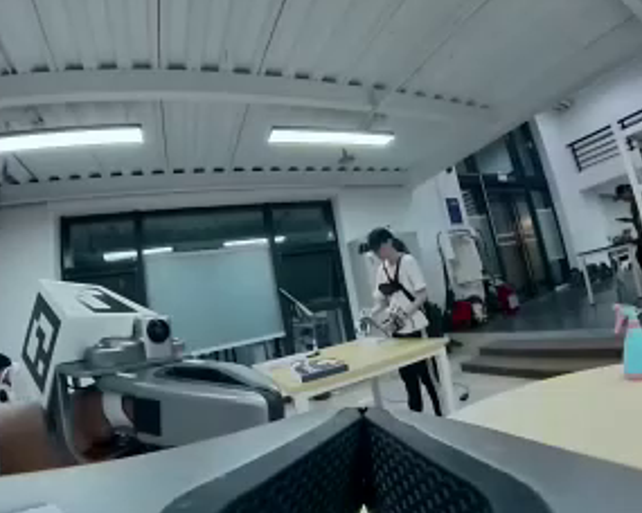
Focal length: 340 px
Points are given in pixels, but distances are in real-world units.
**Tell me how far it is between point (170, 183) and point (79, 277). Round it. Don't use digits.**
one hundred forty centimetres

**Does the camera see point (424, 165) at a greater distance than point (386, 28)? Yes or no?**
yes

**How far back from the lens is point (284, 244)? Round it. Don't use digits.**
four hundred five centimetres

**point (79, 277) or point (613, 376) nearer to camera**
point (613, 376)

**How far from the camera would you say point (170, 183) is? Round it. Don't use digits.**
three hundred fifty centimetres

